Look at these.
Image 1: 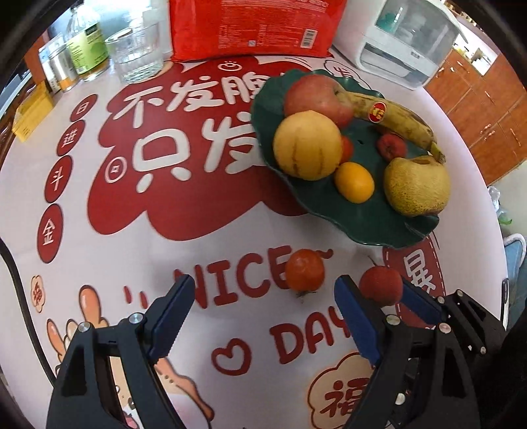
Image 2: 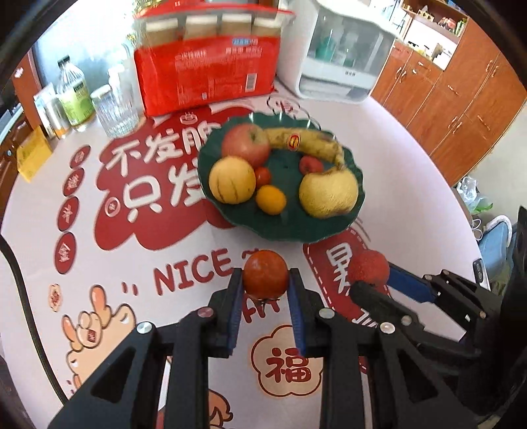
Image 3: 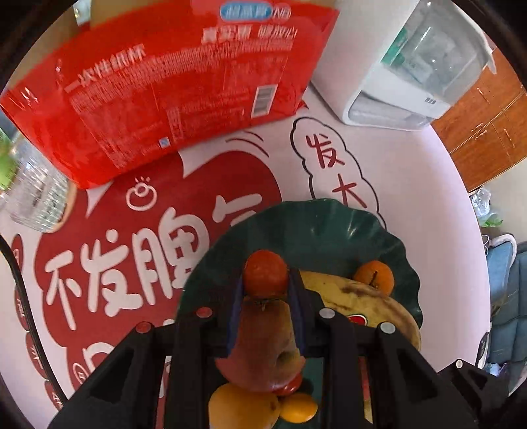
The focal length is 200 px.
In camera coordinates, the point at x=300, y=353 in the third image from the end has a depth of thirteen centimetres.
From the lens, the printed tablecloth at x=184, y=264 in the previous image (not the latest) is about twenty-one centimetres away.
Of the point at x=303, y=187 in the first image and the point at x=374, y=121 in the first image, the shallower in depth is the point at x=303, y=187 in the first image.
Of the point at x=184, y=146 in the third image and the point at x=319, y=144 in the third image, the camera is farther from the point at x=319, y=144 in the third image.
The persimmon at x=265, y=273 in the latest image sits eleven centimetres from the camera.
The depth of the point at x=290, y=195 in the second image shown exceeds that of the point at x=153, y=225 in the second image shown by four centimetres.
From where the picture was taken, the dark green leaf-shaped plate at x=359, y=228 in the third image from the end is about fourteen centimetres away.
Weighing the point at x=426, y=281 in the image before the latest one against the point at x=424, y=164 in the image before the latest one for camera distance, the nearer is the point at x=426, y=281 in the image before the latest one.
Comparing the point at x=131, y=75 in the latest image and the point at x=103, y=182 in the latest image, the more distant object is the point at x=103, y=182 in the latest image.
